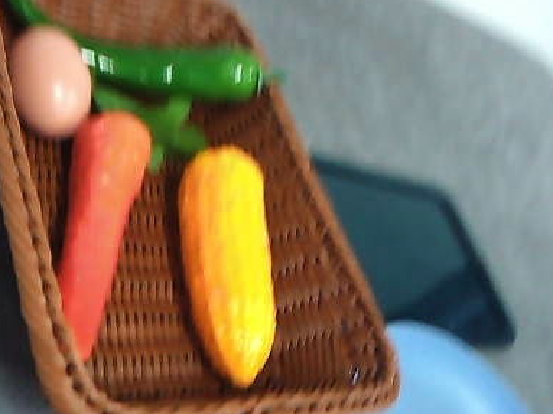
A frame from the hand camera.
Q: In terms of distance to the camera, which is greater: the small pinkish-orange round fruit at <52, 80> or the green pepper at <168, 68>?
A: The green pepper is deeper.
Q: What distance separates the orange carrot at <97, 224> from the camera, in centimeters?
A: I'd estimate 30.7 centimeters.
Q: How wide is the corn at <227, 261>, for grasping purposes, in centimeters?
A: Around 4.6 centimeters, I'd say.
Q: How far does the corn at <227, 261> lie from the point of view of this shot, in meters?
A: Depth: 0.326 meters.
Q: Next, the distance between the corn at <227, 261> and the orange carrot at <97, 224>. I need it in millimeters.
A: Roughly 67 millimeters.
